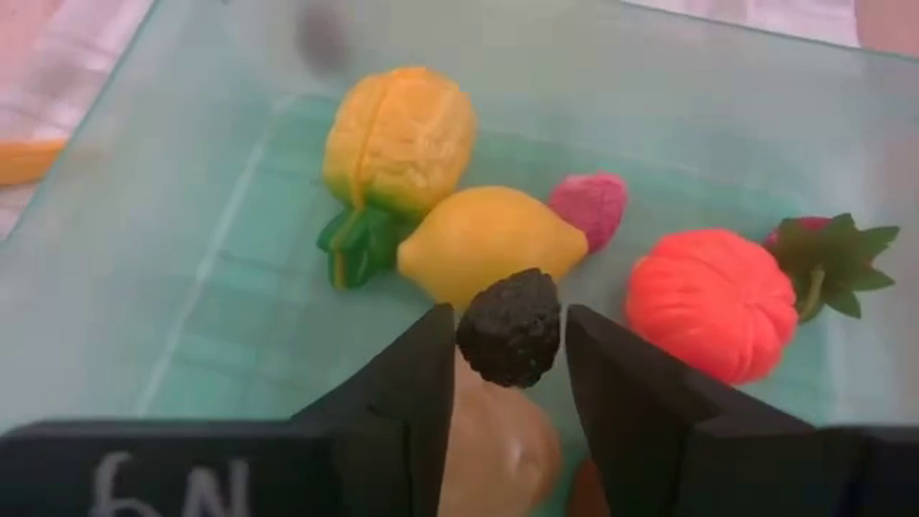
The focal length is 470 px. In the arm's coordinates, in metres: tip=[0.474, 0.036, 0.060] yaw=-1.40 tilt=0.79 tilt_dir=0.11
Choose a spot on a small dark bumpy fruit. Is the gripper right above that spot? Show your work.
Small dark bumpy fruit: at (509, 328)
Where the gripper would land: (503, 334)
Offset right in the picture: about 0.000 m
Offset up in the picture: about 0.000 m
Picture right, in the arm's axes = (cos(yaw), sin(yaw)) = (cos(-1.40), sin(-1.40)) = (0.170, -0.985)
Picture up, in the arm's axes = (-sin(yaw), cos(yaw)) = (0.985, 0.170)
Move = offset right * picture right + offset up * picture up = 0.000 * (0.170, -0.985) + 0.000 * (0.985, 0.170) = (0.000, 0.000) m
Goal = tip + move = (0.474, 0.036) + (0.000, 0.000) = (0.474, 0.036) m
Length of the move = sqrt(0.000^2 + 0.000^2) = 0.000 m
Lined up (within 0.02 m)? 0.000 < 0.02, so yes
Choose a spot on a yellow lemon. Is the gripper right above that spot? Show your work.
Yellow lemon: at (491, 244)
Where the gripper would land: (503, 334)
Offset right in the picture: about 0.001 m
Offset up in the picture: about 0.034 m
Picture right, in the arm's axes = (cos(yaw), sin(yaw)) = (cos(-1.40), sin(-1.40)) = (0.170, -0.985)
Picture up, in the arm's axes = (-sin(yaw), cos(yaw)) = (0.985, 0.170)
Move = offset right * picture right + offset up * picture up = 0.001 * (0.170, -0.985) + 0.034 * (0.985, 0.170) = (0.034, 0.005) m
Goal = tip + move = (0.474, 0.036) + (0.034, 0.005) = (0.508, 0.041) m
Length of the move = sqrt(0.034^2 + 0.005^2) = 0.034 m
Lined up (within 0.02 m)? 0.034 >= 0.02, so no
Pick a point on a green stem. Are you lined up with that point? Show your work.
Green stem: at (814, 293)
Where the gripper would land: (503, 334)
Offset right in the picture: about 0.109 m
Offset up in the picture: about 0.023 m
Picture right, in the arm's axes = (cos(yaw), sin(yaw)) = (cos(-1.40), sin(-1.40)) = (0.170, -0.985)
Picture up, in the arm's axes = (-sin(yaw), cos(yaw)) = (0.985, 0.170)
Move = offset right * picture right + offset up * picture up = 0.109 * (0.170, -0.985) + 0.023 * (0.985, 0.170) = (0.041, -0.103) m
Goal = tip + move = (0.474, 0.036) + (0.041, -0.103) = (0.515, -0.067) m
Length of the move = sqrt(0.041^2 + (-0.103)^2) = 0.111 m
Lined up (within 0.02 m)? 0.111 >= 0.02, so no
